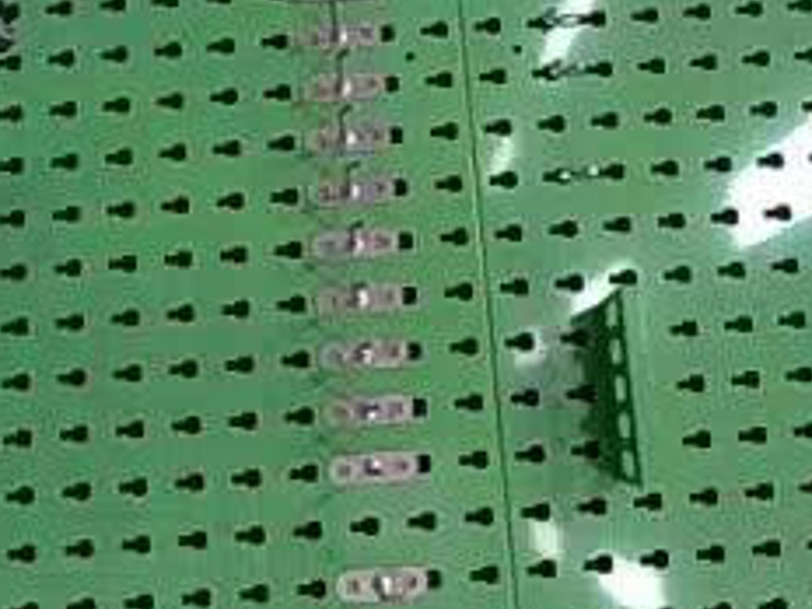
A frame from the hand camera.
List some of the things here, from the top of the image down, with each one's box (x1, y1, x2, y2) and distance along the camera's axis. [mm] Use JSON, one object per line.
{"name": "metal clip", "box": [528, 7, 606, 32], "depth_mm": 714}
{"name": "metal clip", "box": [298, 21, 385, 52], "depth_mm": 703}
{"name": "metal clip", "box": [532, 60, 612, 80], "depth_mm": 704}
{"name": "metal clip", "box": [304, 74, 388, 105], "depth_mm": 696}
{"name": "metal clip", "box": [304, 126, 392, 154], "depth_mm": 694}
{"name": "metal clip", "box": [542, 164, 626, 186], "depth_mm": 702}
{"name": "metal clip", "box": [312, 175, 399, 206], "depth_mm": 690}
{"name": "metal clip", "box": [312, 228, 402, 259], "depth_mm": 682}
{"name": "metal clip", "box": [318, 284, 413, 315], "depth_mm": 679}
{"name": "metal clip", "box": [318, 340, 410, 371], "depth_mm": 667}
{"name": "metal clip", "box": [326, 396, 424, 427], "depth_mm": 661}
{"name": "metal clip", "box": [329, 452, 427, 486], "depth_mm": 660}
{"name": "metal clip", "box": [336, 567, 430, 606], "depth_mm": 648}

